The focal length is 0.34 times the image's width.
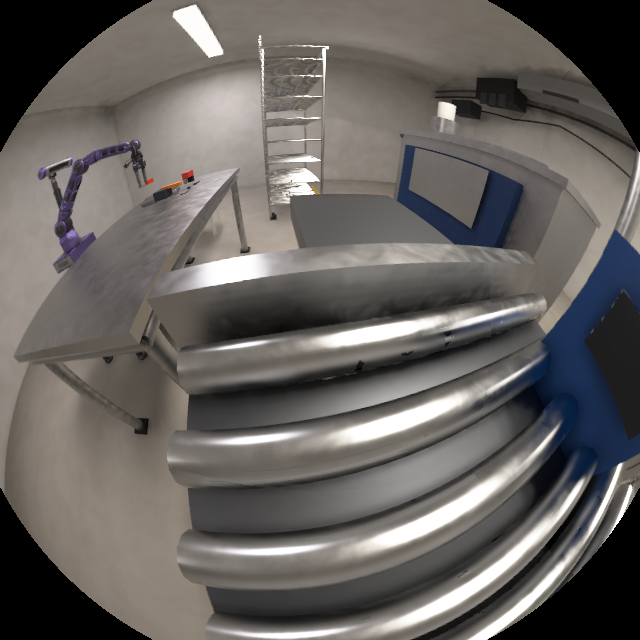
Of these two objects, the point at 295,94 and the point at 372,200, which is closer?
the point at 372,200

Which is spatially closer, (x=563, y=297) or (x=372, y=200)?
(x=372, y=200)

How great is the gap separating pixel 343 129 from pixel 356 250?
5.416m

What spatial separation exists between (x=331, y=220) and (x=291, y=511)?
55.0cm

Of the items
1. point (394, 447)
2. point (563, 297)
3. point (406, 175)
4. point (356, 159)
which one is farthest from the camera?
point (356, 159)

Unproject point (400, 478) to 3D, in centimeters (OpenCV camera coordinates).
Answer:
(9.8, 19.3, 20.3)

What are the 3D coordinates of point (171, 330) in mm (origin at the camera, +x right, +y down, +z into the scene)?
(-233, 16, 286)

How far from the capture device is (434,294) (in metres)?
0.354

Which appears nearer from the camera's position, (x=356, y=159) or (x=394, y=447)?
(x=394, y=447)

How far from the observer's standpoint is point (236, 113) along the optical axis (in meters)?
2.877

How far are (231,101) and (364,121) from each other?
9.905 ft

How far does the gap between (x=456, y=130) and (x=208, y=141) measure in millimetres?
4770

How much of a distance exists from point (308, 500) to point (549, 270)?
4.399 ft

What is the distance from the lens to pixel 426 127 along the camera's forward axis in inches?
141.26

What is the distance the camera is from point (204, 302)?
266mm

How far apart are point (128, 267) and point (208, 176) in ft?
4.666

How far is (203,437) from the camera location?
0.570 feet

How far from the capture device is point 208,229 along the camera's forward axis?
254.9cm

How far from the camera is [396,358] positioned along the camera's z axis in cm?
27.0

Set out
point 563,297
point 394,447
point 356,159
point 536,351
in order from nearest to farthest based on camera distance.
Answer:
point 394,447
point 536,351
point 563,297
point 356,159

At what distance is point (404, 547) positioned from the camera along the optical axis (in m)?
0.101

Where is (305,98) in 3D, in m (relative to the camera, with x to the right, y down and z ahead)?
(-0.170, -2.598, 1.598)

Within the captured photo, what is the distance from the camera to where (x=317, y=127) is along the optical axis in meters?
3.511
